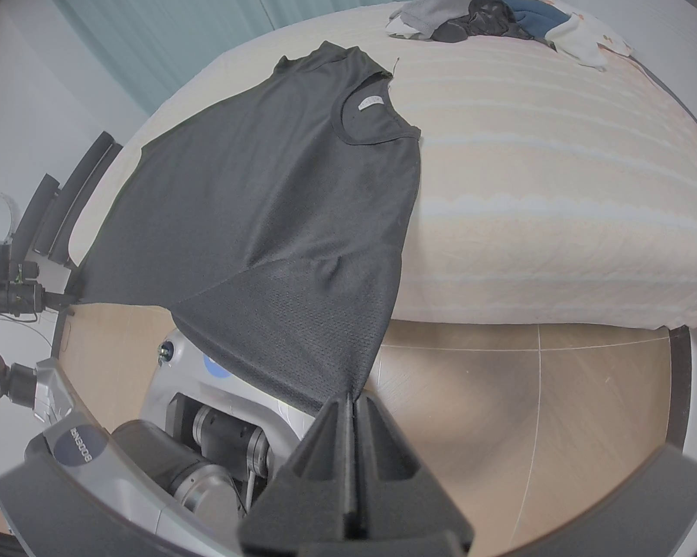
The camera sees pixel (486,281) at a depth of 19.9 cm.
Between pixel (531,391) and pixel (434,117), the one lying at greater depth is pixel (531,391).
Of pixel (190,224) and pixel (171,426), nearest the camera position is pixel (190,224).
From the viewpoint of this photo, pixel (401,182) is 17.3 cm away.
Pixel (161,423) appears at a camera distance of 33.2 cm.
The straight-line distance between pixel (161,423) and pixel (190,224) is 43.8 cm.
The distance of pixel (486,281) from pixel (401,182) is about 12.6 cm.
